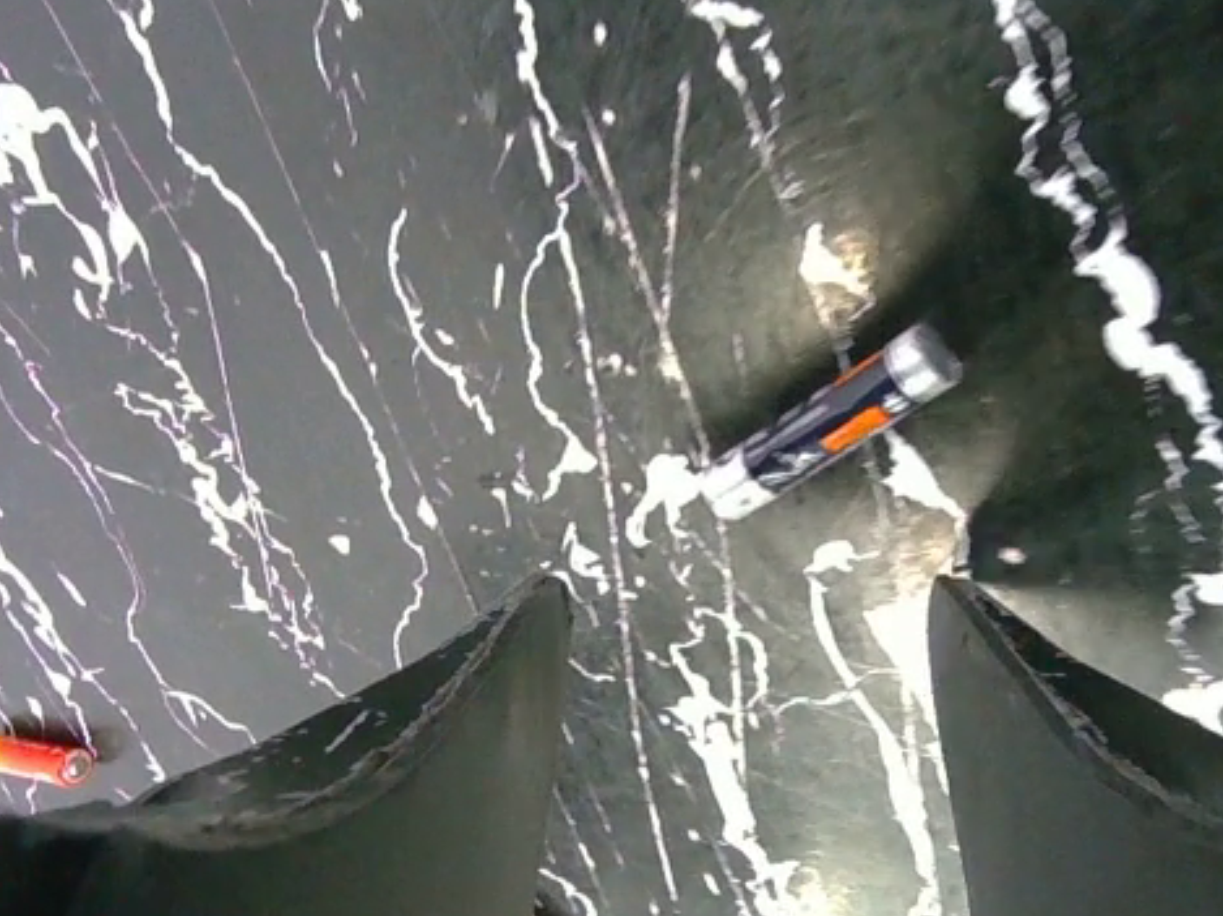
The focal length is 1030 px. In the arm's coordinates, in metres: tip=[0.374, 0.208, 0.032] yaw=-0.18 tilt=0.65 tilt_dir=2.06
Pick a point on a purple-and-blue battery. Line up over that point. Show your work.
Purple-and-blue battery: pixel (913, 371)
Going straight down, the gripper lands at: (805, 553)
Gap right in the picture ≈ 0.020 m
Gap up in the picture ≈ 0.036 m
Picture right, in the arm's axes = (cos(yaw), sin(yaw)) = (cos(-0.18), sin(-0.18)) = (0.984, -0.179)
Picture up, in the arm's axes = (-sin(yaw), cos(yaw)) = (0.179, 0.984)
Move = gap right × picture right + gap up × picture up = 0.020 × (0.984, -0.179) + 0.036 × (0.179, 0.984) = (0.026, 0.032) m
Target = tip + move = (0.374, 0.208) + (0.026, 0.032) = (0.400, 0.240) m
Distance to move = √(0.026² + 0.032²) = 0.041 m
Lined up before moving (within 0.02 m)? 0.041 ≥ 0.02, so no
